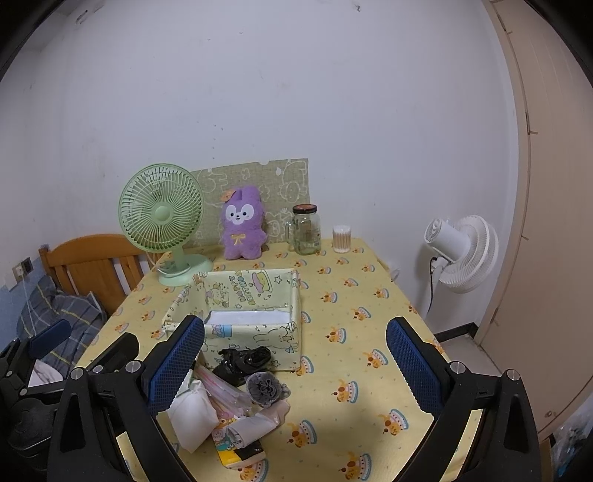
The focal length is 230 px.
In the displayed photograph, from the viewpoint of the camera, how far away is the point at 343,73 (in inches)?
22.08

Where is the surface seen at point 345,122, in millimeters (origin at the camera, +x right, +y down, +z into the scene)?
(163, -423, 633)

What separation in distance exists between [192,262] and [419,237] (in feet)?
2.70

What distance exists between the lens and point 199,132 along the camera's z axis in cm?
61.6

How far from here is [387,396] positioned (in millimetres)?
249

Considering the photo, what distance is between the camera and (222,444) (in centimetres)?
18.0

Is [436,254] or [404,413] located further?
[436,254]

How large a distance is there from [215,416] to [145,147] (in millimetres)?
817

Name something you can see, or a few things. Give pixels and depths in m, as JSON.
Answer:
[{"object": "white fan", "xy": [461, 252], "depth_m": 0.617}]

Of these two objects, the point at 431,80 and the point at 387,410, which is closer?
the point at 387,410

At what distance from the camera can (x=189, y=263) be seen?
628 mm

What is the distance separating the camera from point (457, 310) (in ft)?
3.31

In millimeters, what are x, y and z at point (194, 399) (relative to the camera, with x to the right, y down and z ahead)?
(-125, 181, 221)

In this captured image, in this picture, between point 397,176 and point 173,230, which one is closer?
point 173,230

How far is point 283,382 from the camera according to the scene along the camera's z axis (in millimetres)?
292

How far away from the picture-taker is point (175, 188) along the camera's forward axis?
456mm

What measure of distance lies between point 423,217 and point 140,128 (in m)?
1.10

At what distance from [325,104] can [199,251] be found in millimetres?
645
